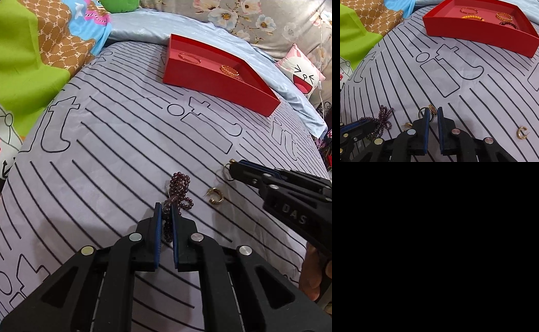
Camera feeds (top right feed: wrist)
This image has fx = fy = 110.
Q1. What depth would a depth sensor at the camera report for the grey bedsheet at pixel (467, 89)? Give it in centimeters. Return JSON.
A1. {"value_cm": 14.6}

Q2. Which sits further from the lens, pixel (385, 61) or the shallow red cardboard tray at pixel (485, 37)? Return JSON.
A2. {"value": "pixel (385, 61)"}

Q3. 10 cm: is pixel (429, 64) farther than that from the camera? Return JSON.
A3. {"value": true}

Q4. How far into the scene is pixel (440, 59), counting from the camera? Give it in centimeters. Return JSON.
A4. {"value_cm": 18.4}

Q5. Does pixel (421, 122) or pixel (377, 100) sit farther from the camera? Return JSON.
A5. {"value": "pixel (377, 100)"}

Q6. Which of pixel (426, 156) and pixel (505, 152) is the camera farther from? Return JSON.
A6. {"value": "pixel (426, 156)"}

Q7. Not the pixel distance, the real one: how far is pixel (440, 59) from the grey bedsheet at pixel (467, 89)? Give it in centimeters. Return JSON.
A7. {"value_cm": 7.3}

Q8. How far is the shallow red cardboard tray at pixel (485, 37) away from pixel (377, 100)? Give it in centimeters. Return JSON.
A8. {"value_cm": 22.4}

